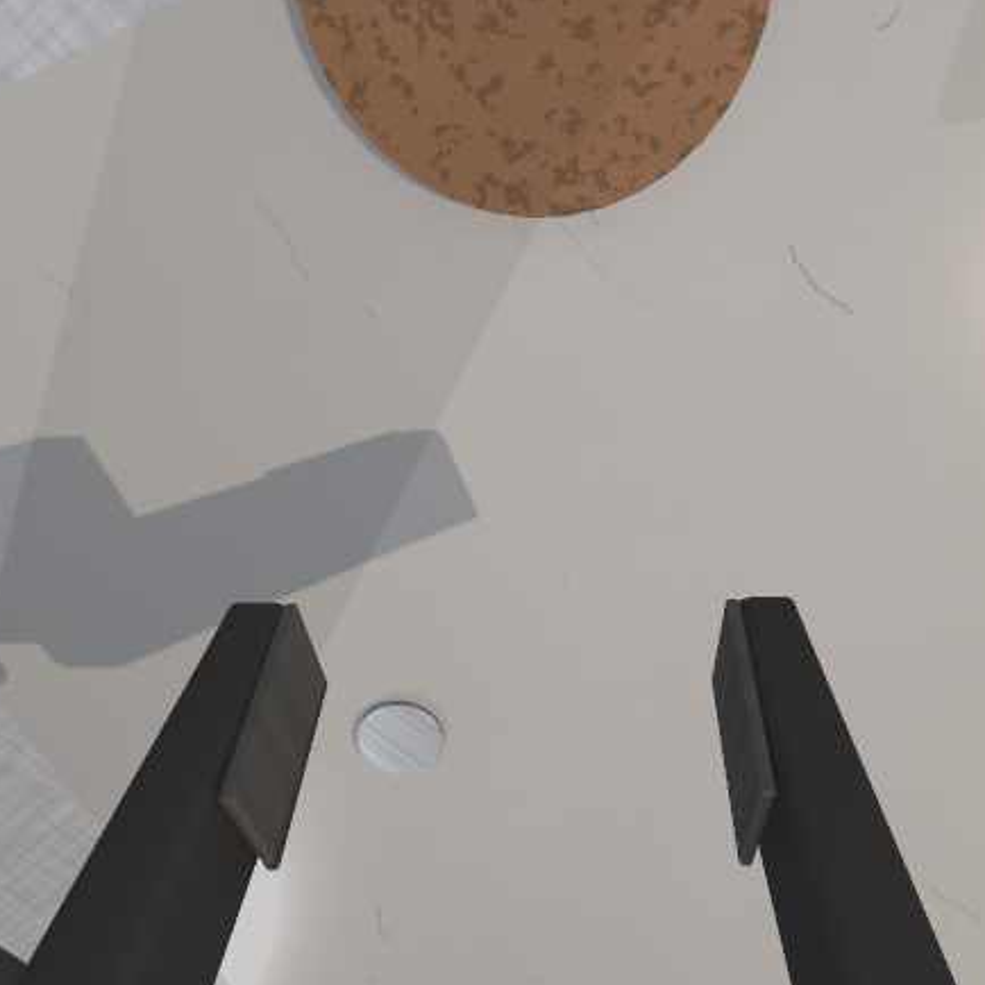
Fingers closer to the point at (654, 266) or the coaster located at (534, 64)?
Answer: The point at (654, 266).
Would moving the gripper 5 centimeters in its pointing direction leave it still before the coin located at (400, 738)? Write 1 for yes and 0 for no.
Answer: 0
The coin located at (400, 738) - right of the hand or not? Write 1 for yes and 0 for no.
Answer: 0
